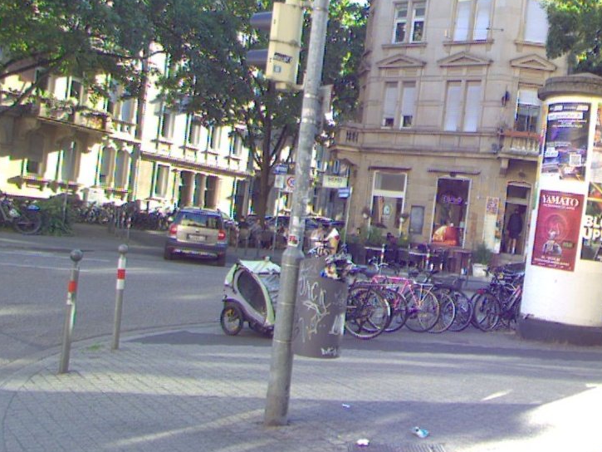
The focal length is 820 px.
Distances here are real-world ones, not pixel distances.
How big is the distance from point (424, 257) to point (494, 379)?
2180 centimetres

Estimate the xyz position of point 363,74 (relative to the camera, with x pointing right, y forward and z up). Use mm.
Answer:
(2949, 38158, 6732)

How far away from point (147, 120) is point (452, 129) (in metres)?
22.1

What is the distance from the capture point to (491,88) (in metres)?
32.3

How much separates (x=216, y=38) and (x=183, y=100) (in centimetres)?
1174

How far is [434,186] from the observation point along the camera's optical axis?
34.0m

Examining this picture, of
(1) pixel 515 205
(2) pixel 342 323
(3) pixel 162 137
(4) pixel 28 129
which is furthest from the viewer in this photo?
(3) pixel 162 137

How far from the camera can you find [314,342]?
5617 millimetres

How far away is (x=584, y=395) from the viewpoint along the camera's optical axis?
7.60 metres

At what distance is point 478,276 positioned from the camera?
3133cm

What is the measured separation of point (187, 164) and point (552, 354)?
144 feet

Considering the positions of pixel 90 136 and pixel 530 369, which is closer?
pixel 530 369

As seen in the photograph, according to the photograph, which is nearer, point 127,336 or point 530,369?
point 530,369

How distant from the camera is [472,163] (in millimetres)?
32619

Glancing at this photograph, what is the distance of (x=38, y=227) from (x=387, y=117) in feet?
51.7

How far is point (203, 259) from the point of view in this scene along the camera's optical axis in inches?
991

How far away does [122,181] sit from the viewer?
48946 mm

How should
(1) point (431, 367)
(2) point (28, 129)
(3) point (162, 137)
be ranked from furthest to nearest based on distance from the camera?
(3) point (162, 137), (2) point (28, 129), (1) point (431, 367)

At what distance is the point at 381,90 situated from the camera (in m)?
36.4

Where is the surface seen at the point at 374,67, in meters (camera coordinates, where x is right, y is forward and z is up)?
(3.35, 36.92, 6.82)

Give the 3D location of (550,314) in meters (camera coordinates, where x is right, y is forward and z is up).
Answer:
(4.00, 12.71, -1.37)

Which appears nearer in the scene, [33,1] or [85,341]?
[85,341]

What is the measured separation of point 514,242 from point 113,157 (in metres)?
24.7
